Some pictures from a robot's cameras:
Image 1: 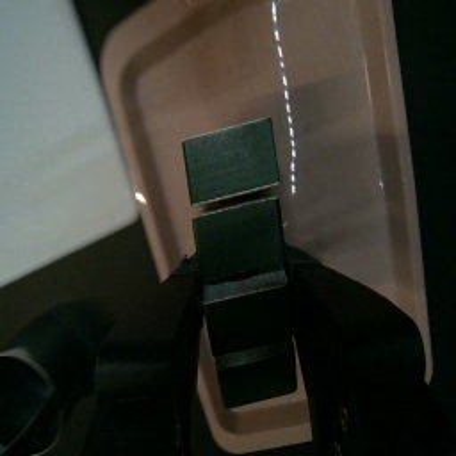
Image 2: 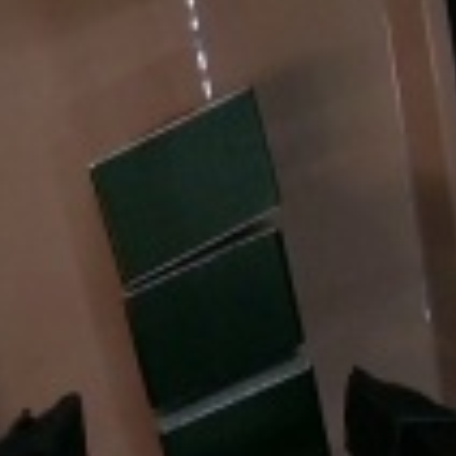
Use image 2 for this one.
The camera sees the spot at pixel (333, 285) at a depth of 0.20 m.
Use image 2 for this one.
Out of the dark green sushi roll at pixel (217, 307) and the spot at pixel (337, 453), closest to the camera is the dark green sushi roll at pixel (217, 307).
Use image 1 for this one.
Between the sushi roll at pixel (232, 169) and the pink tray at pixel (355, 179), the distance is 0.11 m.
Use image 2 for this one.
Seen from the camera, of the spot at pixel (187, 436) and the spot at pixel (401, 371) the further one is the spot at pixel (401, 371).
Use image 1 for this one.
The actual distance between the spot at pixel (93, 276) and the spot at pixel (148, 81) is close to 0.10 m.
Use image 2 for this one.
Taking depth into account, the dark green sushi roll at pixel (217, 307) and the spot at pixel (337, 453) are 0.08 m apart.
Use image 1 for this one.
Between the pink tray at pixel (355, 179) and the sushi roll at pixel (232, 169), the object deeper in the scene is the pink tray.
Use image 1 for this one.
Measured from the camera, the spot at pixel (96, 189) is 0.18 m away.
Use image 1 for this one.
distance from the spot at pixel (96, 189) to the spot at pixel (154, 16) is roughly 0.08 m
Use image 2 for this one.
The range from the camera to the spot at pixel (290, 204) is 0.20 m.
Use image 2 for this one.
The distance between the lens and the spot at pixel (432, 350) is 0.21 m.
